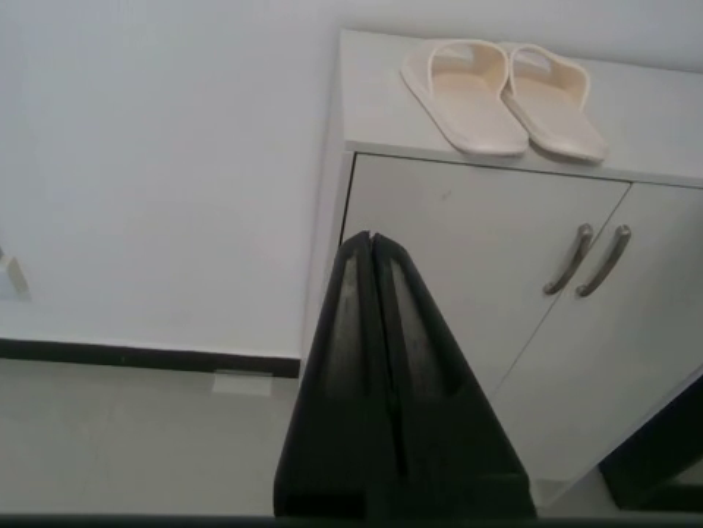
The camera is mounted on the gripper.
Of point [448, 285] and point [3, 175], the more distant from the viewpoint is point [3, 175].
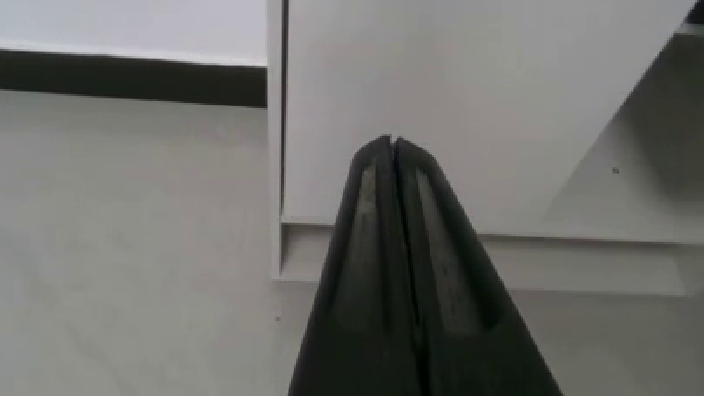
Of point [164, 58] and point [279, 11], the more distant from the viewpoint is point [164, 58].
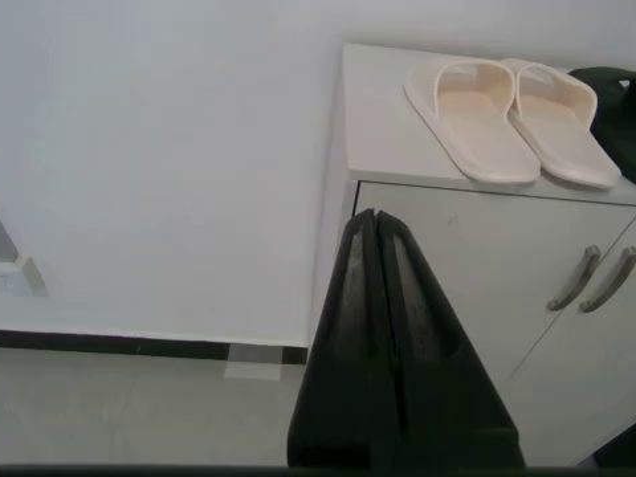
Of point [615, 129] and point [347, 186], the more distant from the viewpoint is point [615, 129].
